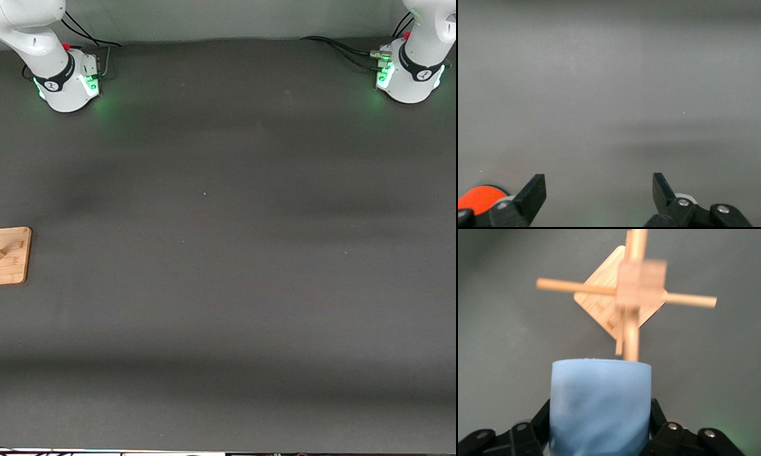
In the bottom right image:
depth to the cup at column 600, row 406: 110 mm
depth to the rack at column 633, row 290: 96 mm
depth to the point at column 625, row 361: 116 mm
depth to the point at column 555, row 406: 121 mm
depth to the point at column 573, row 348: 457 mm
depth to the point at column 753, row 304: 430 mm
